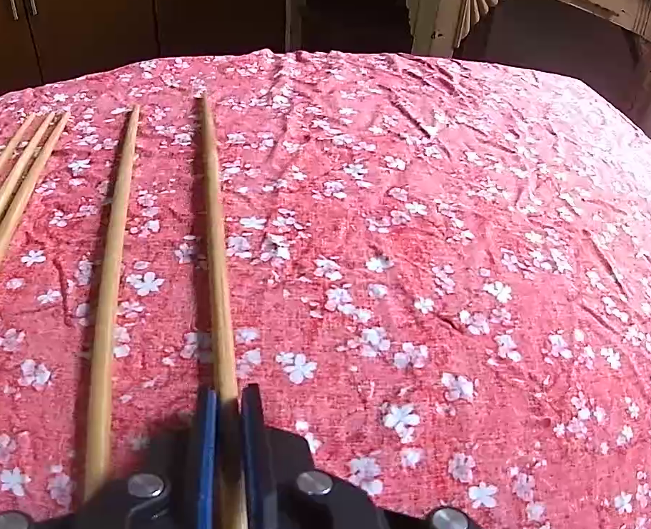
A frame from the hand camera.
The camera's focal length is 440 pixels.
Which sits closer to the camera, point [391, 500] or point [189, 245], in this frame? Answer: point [391, 500]
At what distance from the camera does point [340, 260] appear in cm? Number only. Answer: 17.5
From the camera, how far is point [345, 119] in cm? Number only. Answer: 25.6
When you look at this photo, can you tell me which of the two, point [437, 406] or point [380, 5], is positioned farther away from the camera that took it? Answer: point [380, 5]
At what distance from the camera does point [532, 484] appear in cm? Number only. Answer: 12.2
